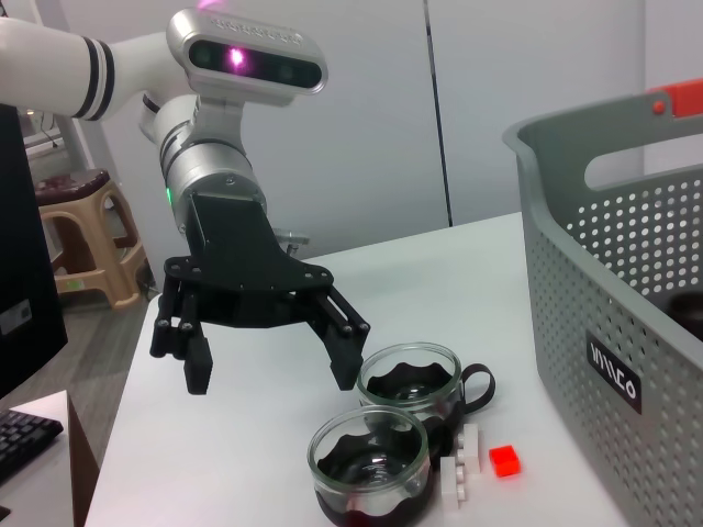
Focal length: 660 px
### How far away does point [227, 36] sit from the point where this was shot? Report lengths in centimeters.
That's 38.3 cm.

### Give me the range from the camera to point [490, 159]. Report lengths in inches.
Its depth is about 31.5 in.

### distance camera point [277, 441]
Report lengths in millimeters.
Its depth is about 500 mm.

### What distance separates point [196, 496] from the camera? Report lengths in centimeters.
The depth is 46.3 cm.

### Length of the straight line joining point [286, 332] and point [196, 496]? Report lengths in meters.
Roughly 0.212 m.

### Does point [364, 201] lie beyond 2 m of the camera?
No.

